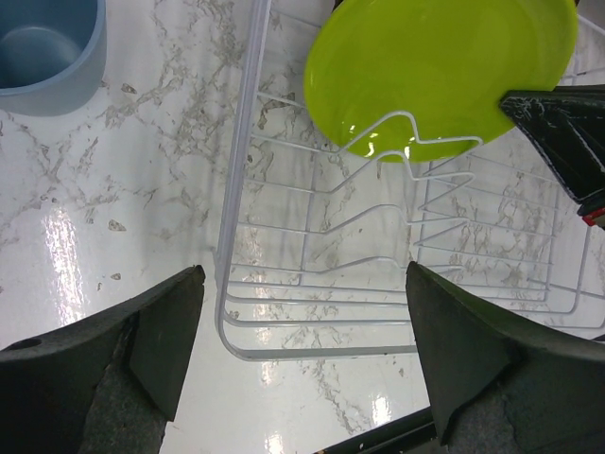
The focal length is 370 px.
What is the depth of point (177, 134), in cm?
25.5
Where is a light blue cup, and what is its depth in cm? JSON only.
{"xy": [43, 47], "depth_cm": 21.9}
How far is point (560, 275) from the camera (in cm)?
44.9
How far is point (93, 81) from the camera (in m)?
0.183
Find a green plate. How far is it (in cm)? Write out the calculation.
Location: (440, 66)
Opposite edges: (303, 81), (559, 81)
Size in the image = 559 - 303 = 256 px
Real size ≈ 15.4 cm
Depth = focal length × real size / size in the image = 370 × 15.4 / 256 = 22.3 cm
